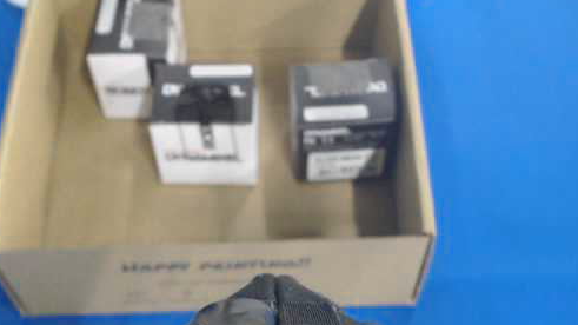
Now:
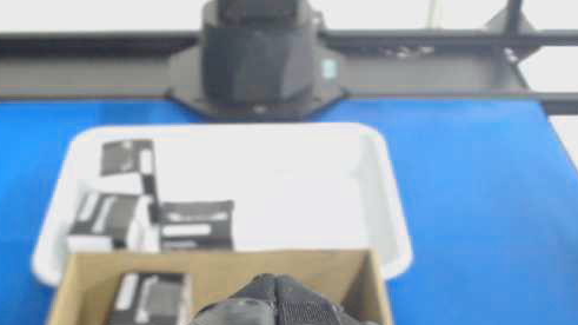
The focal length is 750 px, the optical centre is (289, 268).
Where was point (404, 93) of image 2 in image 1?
out of view
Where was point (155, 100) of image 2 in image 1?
out of view
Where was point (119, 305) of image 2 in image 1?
[100, 29]
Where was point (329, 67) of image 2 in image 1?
out of view
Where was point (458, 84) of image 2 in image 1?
out of view
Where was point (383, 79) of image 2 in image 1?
out of view
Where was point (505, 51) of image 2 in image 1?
out of view
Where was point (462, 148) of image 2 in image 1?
out of view
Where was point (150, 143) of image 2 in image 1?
out of view
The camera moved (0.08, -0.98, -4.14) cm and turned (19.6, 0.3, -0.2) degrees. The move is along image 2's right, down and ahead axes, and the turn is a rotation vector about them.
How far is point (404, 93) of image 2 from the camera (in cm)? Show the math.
In image 1: out of view, so can't triangulate
Estimated depth ~ 79.5 cm
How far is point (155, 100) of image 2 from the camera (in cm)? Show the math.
In image 1: out of view, so can't triangulate
Estimated depth ~ 77.0 cm
